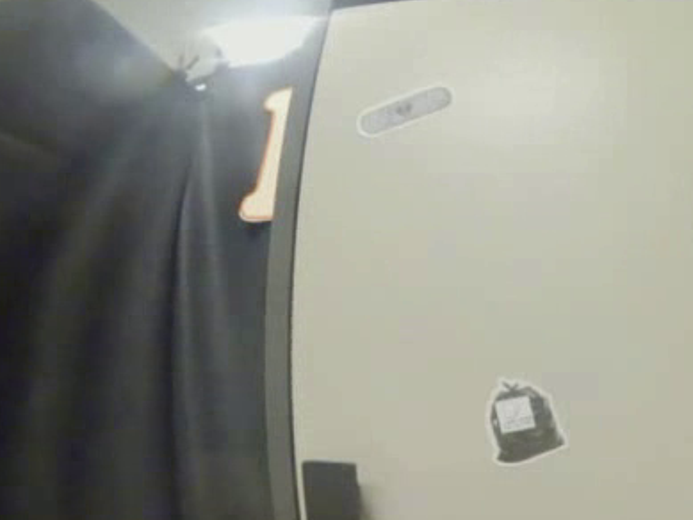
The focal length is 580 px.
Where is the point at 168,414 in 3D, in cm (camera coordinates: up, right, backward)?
(-29.5, -34.1, -100.5)

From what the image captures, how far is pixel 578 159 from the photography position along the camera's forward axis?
10.37 inches

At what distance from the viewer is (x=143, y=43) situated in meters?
1.020

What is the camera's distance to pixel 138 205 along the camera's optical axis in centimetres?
103.8

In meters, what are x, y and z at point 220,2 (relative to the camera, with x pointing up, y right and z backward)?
(1.106, -0.567, -1.989)

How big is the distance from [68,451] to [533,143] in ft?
2.859

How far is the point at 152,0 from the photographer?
6.194 feet

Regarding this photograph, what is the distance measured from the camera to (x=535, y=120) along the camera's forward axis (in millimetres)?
276

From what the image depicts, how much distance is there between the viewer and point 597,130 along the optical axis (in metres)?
0.264

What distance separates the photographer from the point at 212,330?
1.023 metres

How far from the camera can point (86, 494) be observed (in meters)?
0.823

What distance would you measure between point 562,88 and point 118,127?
0.910 m

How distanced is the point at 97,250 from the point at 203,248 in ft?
0.715

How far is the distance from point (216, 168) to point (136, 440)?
589 millimetres

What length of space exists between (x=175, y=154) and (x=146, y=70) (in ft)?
0.680

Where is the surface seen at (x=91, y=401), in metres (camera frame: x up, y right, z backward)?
(-0.236, -0.444, -0.889)

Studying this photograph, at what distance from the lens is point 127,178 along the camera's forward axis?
1.018m
